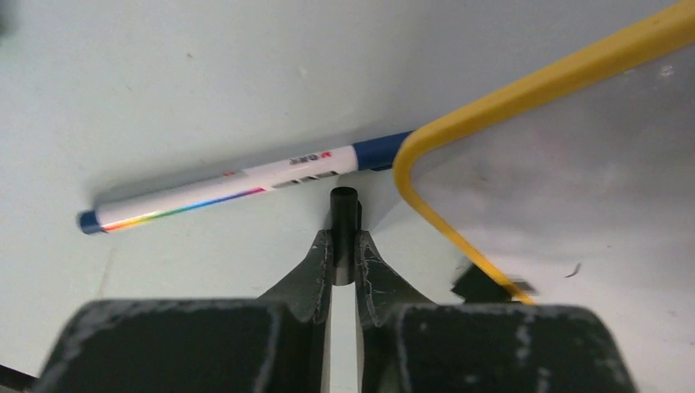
- What depth would a depth sensor at the camera report for pixel (642, 238)? Report lengths in cm. Tell me briefly.
- I'd say 10.0 cm.
- How far away from the viewer does the small black cap located at (345, 214) sit? Report lengths in cm. Tell me briefly.
- Roughly 13.4 cm.
- Compute the depth of the blue cap located at (379, 152) in camera coordinates. Report lengths in cm. Tell me briefly.
- It's roughly 13.2 cm from the lens.
- What is the distance between the camera and pixel (424, 182)? Report lengths in cm. Tell me briefly.
- The depth is 11.7 cm.
- Seen from the camera, which is farther off, pixel (306, 72) or pixel (648, 193)? Tell me briefly.
- Pixel (306, 72), by depth.
- Tell me the distance from the viewpoint to pixel (320, 73). Report lengths in cm. Tell me briefly.
- 12.5 cm.
- Work out how much farther pixel (566, 276) lies from the camera than pixel (454, 137) does. Report lengths in cm. Tell me briefly.
- 3.4 cm more distance.
